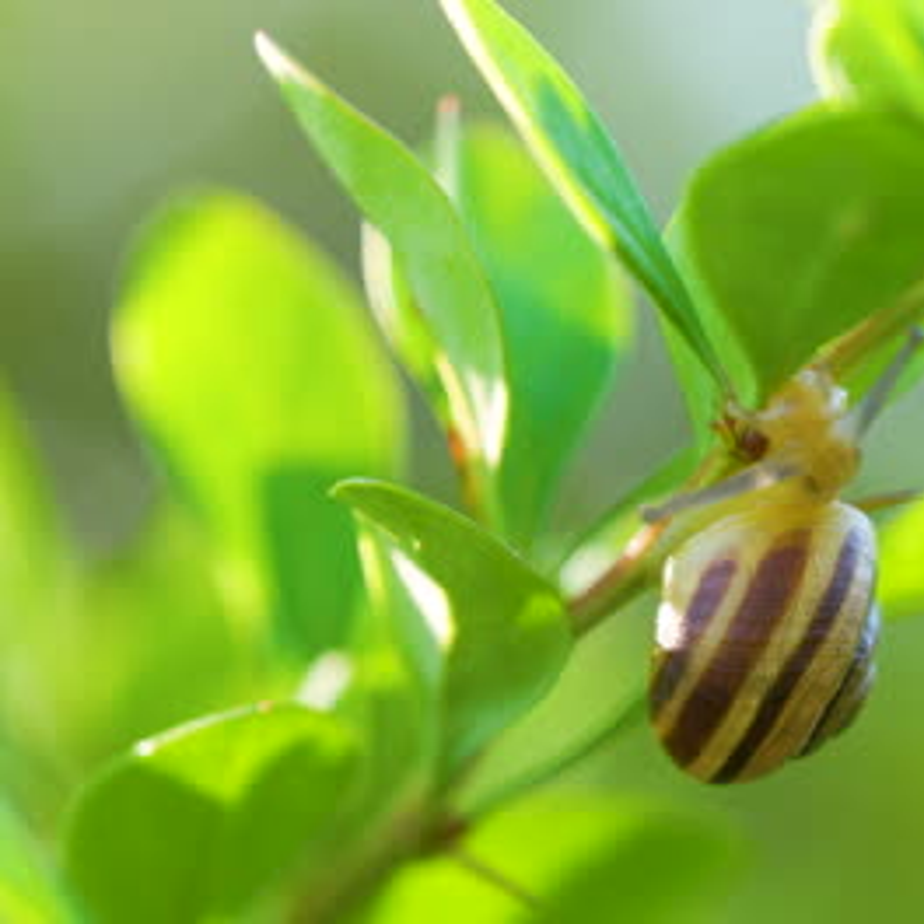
Depth estimate for the green leaf at column 418, row 257, please. Answer in inches.
5.8
Which is closer to where the photo was taken from, the point at column 523, row 78 or the point at column 54, row 701?
point at column 523, row 78
How far away does the point at column 299, row 313 sit from the point where this was shot in inches?
7.4
How long would a straight line from the green leaf at column 418, row 257 to the point at column 523, row 78 be in inches?
0.5
distance from camera to the point at column 880, row 19 in inches?
5.5
How far are the point at column 54, row 701 and the point at column 299, row 313 from each other in inches?
1.3
